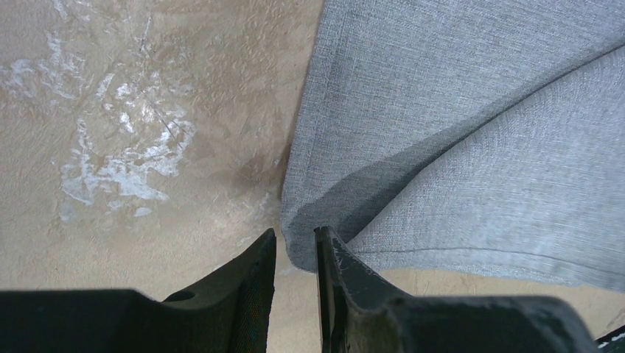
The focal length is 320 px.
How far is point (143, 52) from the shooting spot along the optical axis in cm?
13.4

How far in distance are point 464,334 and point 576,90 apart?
0.709ft

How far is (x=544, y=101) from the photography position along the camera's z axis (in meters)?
0.181

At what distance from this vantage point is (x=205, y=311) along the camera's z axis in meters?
0.051

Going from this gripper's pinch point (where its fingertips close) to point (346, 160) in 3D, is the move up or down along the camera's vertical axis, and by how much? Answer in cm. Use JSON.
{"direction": "up", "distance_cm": 3.5}

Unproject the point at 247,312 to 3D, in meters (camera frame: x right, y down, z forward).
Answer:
(-0.017, 0.033, 0.078)

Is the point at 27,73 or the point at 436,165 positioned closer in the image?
the point at 27,73

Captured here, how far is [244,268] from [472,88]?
158 mm

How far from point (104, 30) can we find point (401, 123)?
145 millimetres

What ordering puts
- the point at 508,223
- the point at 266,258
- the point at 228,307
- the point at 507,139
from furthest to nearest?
the point at 508,223 > the point at 507,139 > the point at 266,258 > the point at 228,307

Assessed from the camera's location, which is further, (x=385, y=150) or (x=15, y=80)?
(x=385, y=150)

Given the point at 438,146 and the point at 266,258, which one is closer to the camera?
the point at 266,258

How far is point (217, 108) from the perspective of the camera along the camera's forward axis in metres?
0.150

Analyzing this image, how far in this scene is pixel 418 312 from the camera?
0.033 metres

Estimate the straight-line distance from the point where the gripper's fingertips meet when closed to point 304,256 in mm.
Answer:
46

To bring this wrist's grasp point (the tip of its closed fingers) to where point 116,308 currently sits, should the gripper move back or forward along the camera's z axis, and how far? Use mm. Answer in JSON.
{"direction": "back", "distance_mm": 115}

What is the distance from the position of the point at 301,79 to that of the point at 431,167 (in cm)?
8.7

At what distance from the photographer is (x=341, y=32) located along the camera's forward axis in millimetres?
150

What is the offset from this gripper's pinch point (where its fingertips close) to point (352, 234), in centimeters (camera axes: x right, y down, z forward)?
(2.9, 0.8, 4.2)

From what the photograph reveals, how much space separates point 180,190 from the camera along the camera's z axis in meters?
0.161

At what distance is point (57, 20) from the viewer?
123 mm

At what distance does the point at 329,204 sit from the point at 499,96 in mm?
118

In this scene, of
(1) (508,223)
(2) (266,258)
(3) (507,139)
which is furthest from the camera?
(1) (508,223)

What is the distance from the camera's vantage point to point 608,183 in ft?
0.704

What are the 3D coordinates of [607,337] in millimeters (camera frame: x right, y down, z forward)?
(312, 170, 338)

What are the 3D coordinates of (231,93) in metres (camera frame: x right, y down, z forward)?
(-0.041, -0.041, 0.149)

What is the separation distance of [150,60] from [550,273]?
0.953 ft
